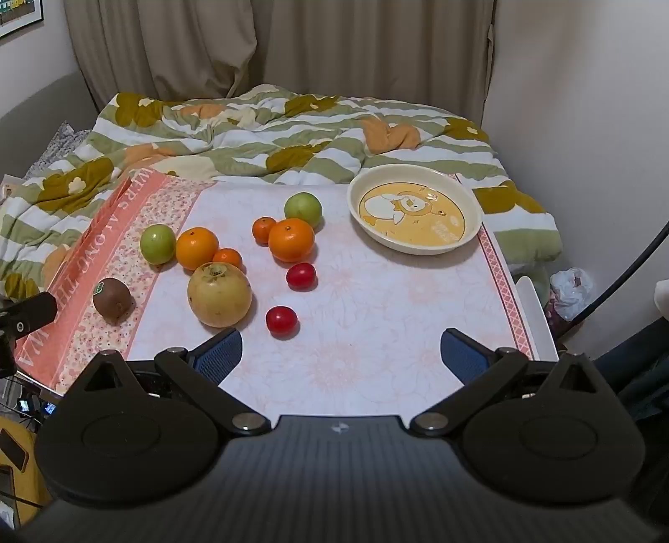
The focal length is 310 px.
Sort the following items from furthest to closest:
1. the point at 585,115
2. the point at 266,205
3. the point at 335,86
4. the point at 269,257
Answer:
the point at 335,86 → the point at 585,115 → the point at 266,205 → the point at 269,257

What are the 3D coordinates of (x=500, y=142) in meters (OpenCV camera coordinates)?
(0.715, -0.509, 1.184)

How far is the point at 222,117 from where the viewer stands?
1.046 metres

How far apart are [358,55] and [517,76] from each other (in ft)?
2.436

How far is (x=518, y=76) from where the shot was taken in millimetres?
935

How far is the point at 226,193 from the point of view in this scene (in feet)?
1.653

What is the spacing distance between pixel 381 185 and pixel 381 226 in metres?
0.096

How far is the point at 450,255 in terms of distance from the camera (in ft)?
1.354

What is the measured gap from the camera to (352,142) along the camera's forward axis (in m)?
0.913

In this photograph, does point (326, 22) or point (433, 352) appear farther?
point (326, 22)

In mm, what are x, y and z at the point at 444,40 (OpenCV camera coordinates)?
(511, -1047, 1180)

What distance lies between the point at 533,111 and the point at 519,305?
0.955 meters

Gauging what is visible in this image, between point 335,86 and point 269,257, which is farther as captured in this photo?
point 335,86

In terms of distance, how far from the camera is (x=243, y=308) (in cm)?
31.8

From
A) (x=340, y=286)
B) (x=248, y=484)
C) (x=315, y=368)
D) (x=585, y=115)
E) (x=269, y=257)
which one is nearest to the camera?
(x=248, y=484)

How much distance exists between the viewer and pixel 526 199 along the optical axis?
25.42 inches

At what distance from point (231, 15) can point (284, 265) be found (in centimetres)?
129.5

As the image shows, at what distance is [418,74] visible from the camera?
1.340m

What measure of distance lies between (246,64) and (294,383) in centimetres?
139.5

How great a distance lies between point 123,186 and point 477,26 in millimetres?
1524

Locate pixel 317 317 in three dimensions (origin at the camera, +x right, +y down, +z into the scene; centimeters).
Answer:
(-2.3, 6.7, 34.6)

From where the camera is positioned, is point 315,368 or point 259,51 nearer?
point 315,368

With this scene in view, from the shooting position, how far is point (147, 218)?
458 mm
